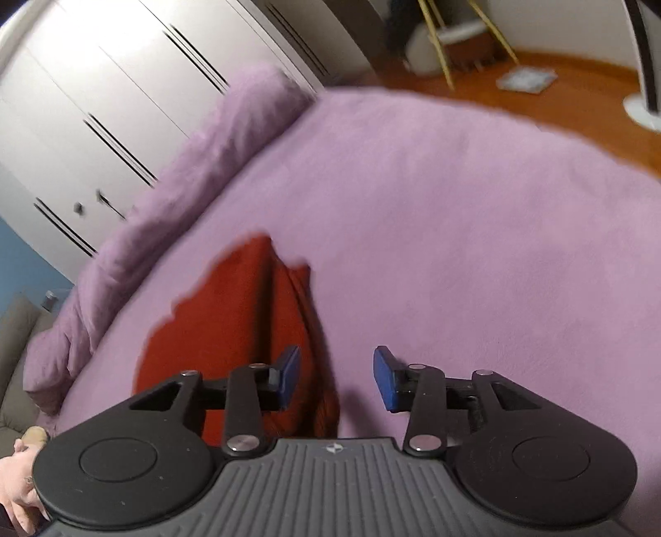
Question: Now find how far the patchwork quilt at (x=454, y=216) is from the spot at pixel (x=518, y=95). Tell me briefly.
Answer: This photo doesn't show any patchwork quilt.

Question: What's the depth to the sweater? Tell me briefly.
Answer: 20.6 centimetres or so.

